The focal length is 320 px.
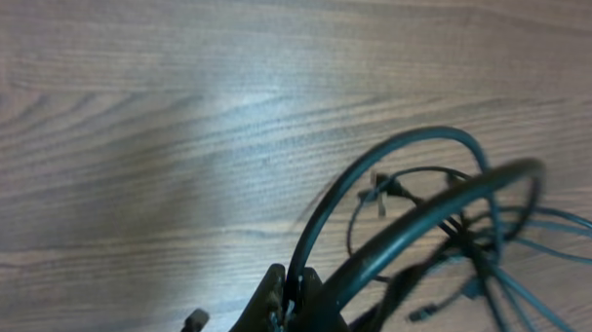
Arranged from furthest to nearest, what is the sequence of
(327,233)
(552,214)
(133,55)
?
(552,214) → (327,233) → (133,55)

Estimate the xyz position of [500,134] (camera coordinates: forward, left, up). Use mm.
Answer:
(377, -246, 37)

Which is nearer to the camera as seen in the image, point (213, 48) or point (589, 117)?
point (213, 48)

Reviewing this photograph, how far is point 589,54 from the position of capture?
41.3cm

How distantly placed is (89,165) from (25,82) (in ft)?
0.250

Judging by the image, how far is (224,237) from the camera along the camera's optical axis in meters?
0.290

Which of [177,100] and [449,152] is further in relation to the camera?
[449,152]

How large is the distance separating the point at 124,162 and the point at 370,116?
234 mm

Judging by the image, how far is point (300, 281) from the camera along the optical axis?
83mm

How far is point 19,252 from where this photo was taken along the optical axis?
246 millimetres

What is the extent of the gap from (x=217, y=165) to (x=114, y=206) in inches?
3.57

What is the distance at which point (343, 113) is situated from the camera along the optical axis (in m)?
0.318

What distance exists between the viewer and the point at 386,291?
12.88 inches

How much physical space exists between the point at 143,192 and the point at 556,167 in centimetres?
48.8

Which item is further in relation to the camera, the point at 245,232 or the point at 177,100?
the point at 245,232

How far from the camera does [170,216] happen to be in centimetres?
27.6

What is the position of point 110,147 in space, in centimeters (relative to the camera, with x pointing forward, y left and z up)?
(26.1, 15.3, 1.5)

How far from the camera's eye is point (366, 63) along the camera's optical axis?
0.323m

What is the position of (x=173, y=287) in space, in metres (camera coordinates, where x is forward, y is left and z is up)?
(0.280, 0.109, -0.108)

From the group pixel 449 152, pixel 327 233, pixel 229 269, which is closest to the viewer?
pixel 229 269

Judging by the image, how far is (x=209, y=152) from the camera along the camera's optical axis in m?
0.283

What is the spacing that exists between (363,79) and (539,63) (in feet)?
0.809

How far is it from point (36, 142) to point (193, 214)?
13.2 centimetres
